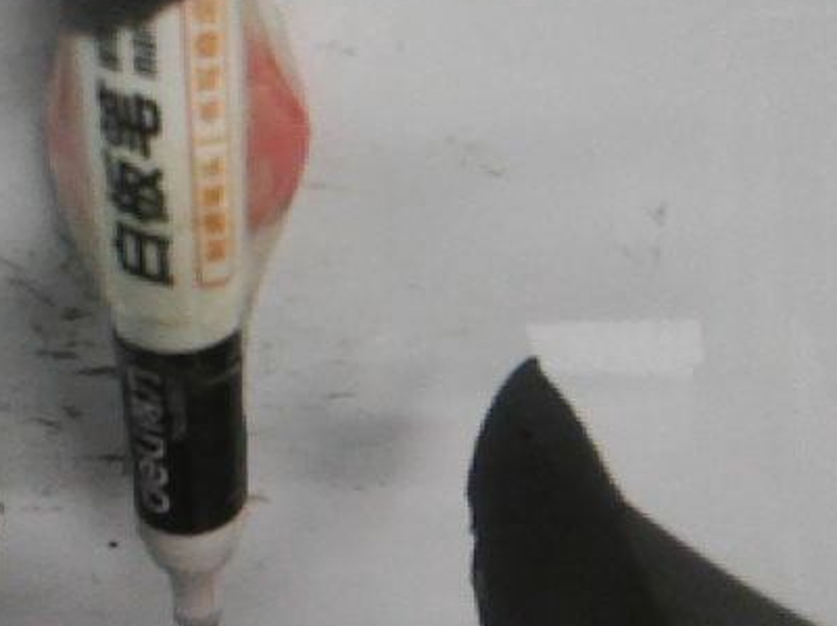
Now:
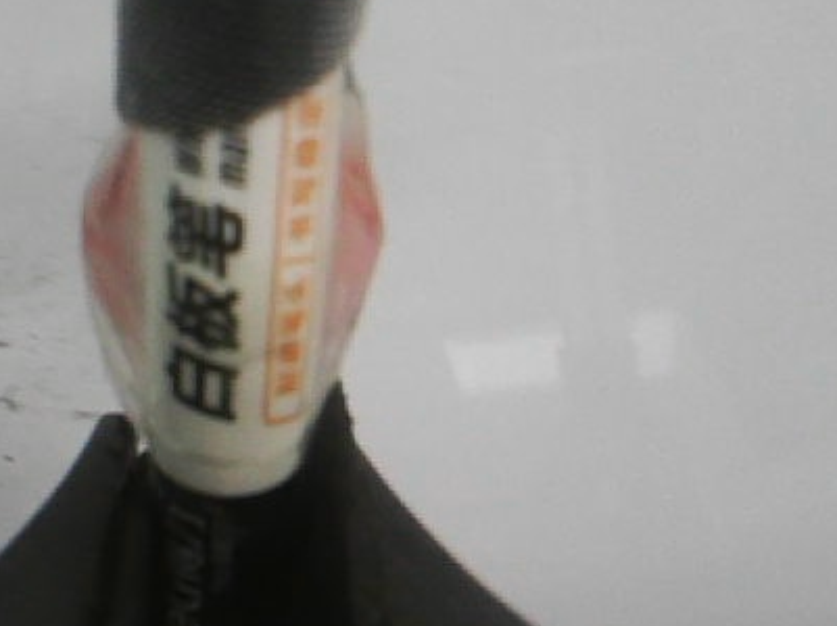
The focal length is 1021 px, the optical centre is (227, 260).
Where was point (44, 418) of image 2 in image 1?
hidden
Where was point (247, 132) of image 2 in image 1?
moved
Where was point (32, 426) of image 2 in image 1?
hidden
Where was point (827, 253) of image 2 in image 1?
out of view
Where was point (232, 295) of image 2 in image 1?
moved
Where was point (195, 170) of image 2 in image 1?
moved
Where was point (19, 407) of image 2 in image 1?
hidden
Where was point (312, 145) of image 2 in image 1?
moved
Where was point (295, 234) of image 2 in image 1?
moved
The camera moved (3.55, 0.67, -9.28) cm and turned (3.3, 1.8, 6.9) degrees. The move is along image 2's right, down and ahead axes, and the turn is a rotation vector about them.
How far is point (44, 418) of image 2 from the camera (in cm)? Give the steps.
In image 1: hidden, so can't triangulate
Depth ~ 24.7 cm
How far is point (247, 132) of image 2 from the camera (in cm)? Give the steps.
In image 1: it moved, so can't triangulate
Depth ~ 8.0 cm
